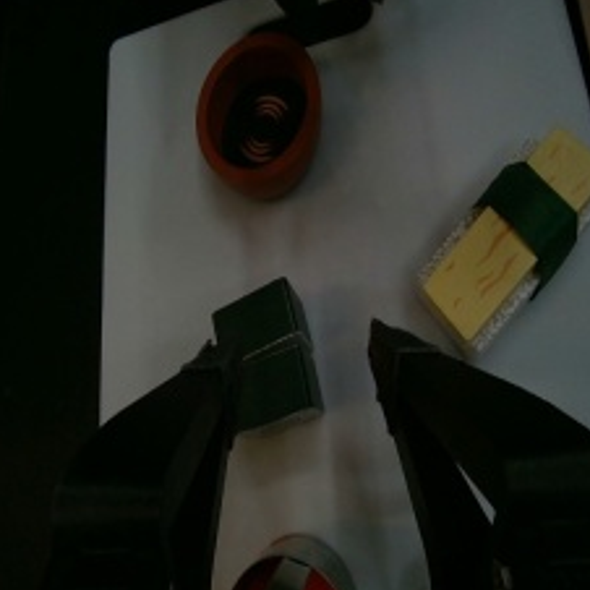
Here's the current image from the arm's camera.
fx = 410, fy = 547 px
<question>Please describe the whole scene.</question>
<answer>A dimly lit white board holds what look like toy sushi pieces, with a small reddish-brown bowl near the top. Two dark green blocks sit side by side near the middle, and a yellow-topped piece with a green band lies to the right. Black gripper fingers reach in from the bottom, with a round object partly in view between them.</answer>
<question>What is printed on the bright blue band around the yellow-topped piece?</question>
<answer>The band is dark green, not bright blue, and no print is visible on it.</answer>
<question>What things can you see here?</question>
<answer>A reddish-brown bowl, two dark green blocks, a yellow and white toy sushi piece with a green band, a round thing with red inside, a white board, a dark object at the top and black gripper fingers.</answer>
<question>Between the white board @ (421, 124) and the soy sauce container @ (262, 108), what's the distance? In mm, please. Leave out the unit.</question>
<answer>87</answer>
